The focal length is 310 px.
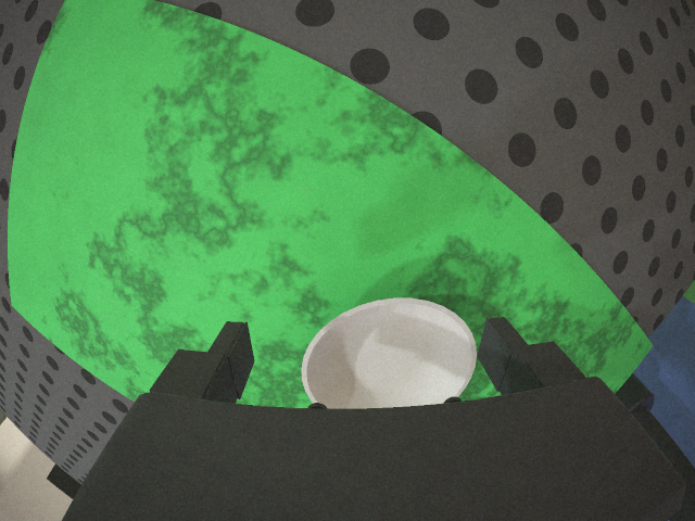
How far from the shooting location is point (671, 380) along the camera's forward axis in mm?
301

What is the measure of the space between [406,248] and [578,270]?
12.9 centimetres

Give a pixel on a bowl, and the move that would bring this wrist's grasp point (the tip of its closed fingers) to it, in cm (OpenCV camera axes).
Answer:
(390, 356), offset (1.7, 2.5, 5.8)

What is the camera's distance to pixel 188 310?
174 mm

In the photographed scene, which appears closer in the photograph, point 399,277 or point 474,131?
point 474,131

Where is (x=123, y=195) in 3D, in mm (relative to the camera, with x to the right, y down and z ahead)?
(-133, -38, 147)

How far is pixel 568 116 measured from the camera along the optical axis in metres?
0.136

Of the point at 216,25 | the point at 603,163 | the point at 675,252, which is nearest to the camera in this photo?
the point at 216,25

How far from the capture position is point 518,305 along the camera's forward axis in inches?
7.03

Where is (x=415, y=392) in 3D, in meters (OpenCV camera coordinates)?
(0.046, 0.089, 0.191)

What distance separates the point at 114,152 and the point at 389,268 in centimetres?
17.6

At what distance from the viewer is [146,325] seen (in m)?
0.179

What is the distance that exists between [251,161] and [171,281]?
0.294ft

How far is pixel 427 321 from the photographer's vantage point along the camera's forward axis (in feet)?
0.565

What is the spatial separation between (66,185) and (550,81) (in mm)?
309

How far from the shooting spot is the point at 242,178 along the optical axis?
147 millimetres

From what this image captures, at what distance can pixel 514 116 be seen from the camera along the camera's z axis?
0.454ft

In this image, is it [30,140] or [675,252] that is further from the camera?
[675,252]
